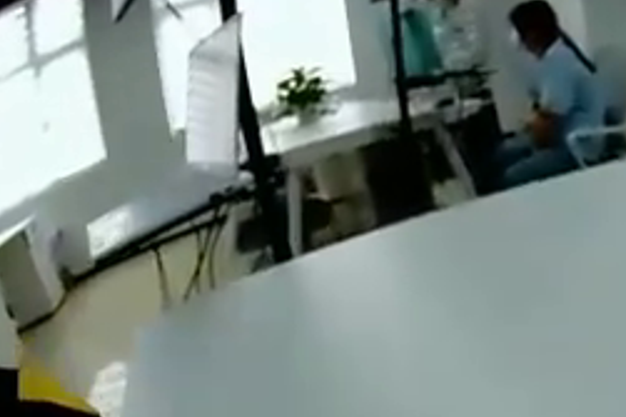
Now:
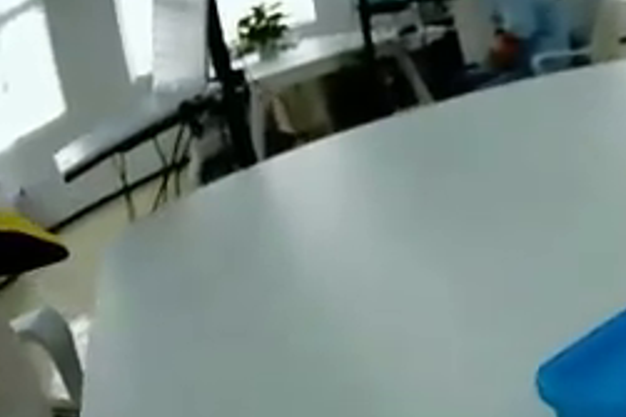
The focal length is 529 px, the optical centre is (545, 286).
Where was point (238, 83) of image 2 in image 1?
[271, 173]
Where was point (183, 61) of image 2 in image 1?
[215, 144]
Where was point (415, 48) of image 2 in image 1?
[452, 121]
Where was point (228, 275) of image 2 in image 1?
[256, 396]
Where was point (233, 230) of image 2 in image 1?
[262, 341]
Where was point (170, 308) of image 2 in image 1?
out of view
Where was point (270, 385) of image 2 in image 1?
out of view
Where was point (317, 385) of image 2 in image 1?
out of view
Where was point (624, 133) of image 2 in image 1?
out of view
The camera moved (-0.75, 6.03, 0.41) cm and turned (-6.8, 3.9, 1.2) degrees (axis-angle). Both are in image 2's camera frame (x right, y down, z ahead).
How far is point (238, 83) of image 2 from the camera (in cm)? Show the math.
Same point in image 1: (271, 173)
Lens distortion: too large to triangulate
Estimated depth ≈ 71.0 cm
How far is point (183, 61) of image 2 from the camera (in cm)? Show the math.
Same point in image 1: (215, 144)
Lens distortion: too large to triangulate
Estimated depth ≈ 59.1 cm
